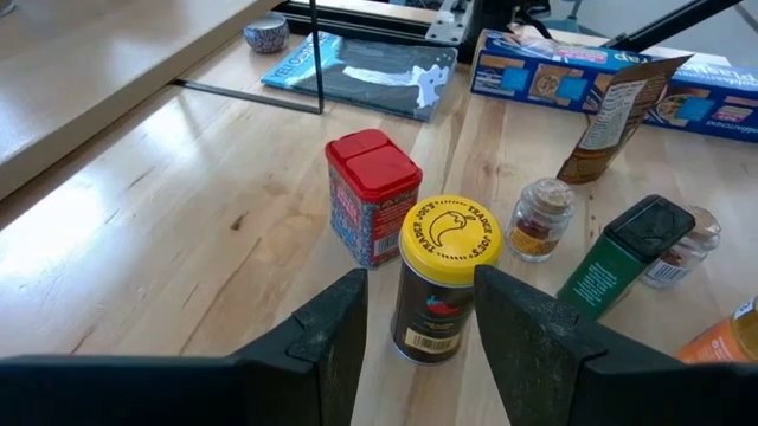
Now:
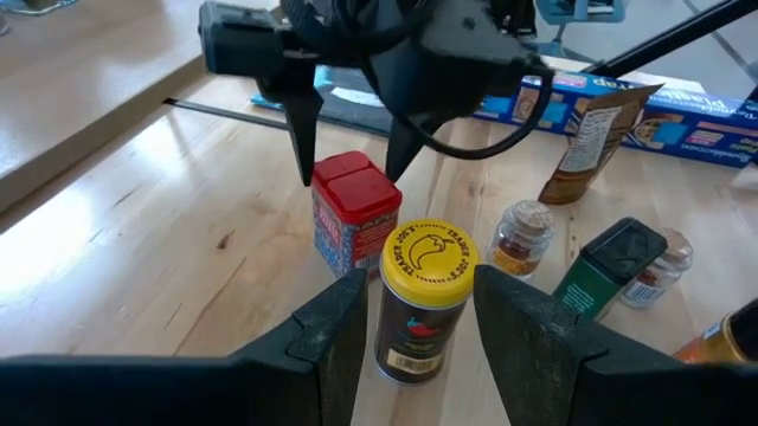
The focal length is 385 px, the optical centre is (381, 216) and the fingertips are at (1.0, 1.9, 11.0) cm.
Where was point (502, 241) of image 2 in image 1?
[521, 221]
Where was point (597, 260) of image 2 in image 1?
[621, 238]
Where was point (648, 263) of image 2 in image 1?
[675, 241]
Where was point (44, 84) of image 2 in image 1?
[51, 63]
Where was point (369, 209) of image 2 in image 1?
[389, 187]
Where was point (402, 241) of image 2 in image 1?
[421, 218]
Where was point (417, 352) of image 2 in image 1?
[436, 331]
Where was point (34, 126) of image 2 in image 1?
[41, 104]
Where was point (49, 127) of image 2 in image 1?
[56, 105]
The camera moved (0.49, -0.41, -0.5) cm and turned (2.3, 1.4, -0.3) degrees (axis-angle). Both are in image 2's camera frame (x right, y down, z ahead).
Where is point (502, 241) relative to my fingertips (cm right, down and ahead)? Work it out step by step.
Same point in image 1: (521, 221)
Lens distortion: small
Corrected for the turn = (521, 221) rotated by (-2.3, -1.4, 0.3) degrees = (511, 237)
Parallax in x = 511 - 502 = 9 px, too small to triangulate
Depth ≈ 29.9 cm
Right of the camera = (x - centre x) * depth / focal length = (502 - 381) * 29.9 / 385 = 9.4 cm
Down from the camera = (y - centre y) * depth / focal length = (241 - 216) * 29.9 / 385 = 1.9 cm
Offset = (right, down, depth) - fingertips = (9.4, 1.9, 29.9) - (1.0, 1.9, 11.0) = (8.4, 0.0, 18.9) cm
Between the fingers? no
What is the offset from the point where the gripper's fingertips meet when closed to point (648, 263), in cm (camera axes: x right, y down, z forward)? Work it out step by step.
Same point in image 1: (675, 241)
Lens distortion: small, but the point shifts too little to triangulate reliably
Depth ≈ 23.3 cm
Right of the camera ≈ 16.4 cm
Down from the camera ≈ 2.9 cm
Offset = (right, down, depth) - fingertips = (16.4, 2.9, 23.3) - (1.0, 1.9, 11.0) = (15.4, 1.0, 12.3) cm
Between the fingers? no
